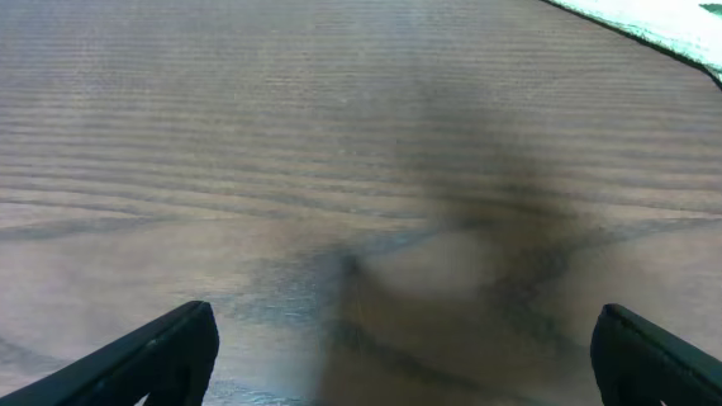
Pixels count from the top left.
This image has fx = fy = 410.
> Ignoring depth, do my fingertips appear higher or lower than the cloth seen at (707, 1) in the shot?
lower
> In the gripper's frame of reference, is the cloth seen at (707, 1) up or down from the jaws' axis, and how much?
6.1 cm up
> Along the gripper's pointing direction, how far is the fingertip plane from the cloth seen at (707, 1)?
17.9 cm
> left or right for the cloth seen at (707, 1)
right
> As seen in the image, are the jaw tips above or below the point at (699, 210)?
below
